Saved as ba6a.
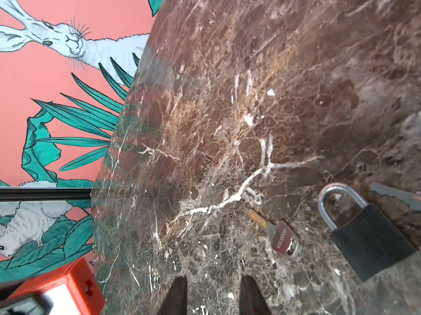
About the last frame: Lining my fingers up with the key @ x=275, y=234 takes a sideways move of 53 mm right.
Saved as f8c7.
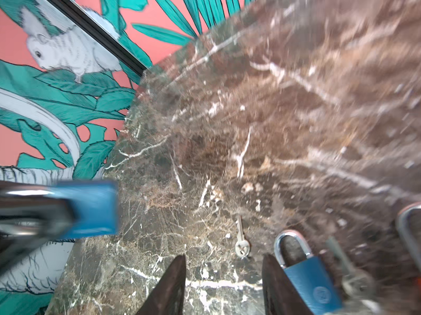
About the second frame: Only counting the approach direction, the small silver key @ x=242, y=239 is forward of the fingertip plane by 80 mm.
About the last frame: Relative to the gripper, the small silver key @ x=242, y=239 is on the right.
